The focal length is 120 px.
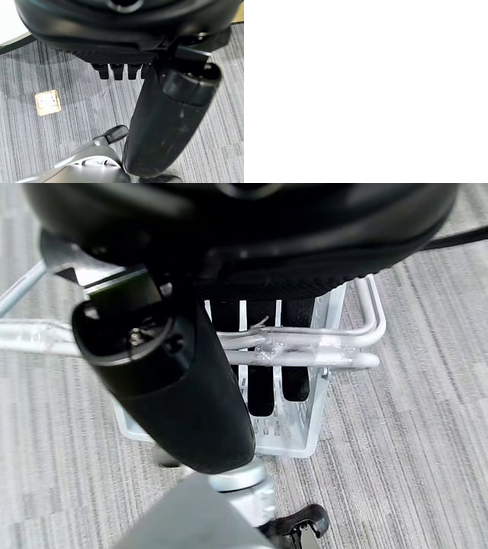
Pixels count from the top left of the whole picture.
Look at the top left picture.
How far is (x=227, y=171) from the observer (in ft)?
1.939

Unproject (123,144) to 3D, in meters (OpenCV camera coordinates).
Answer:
(-0.021, 0.251, 0.590)

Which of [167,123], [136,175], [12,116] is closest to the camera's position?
[167,123]

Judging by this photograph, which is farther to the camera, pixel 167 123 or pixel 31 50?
pixel 31 50

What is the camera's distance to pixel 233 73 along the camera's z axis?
659 millimetres

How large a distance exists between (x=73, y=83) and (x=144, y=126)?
0.635 metres

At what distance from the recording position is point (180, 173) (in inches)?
22.92

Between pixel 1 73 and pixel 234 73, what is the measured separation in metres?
1.281

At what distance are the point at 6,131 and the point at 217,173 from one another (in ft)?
3.584

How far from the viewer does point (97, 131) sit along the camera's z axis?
23.36 inches

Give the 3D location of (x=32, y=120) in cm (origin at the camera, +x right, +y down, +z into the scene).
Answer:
(-48.2, 12.5, 58.7)

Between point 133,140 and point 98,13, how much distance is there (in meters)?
0.065

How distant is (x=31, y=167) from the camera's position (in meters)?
0.561

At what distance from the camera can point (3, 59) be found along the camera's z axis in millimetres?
613

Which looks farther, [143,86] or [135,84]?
[135,84]

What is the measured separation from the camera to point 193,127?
0.177 ft

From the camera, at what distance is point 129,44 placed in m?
0.054
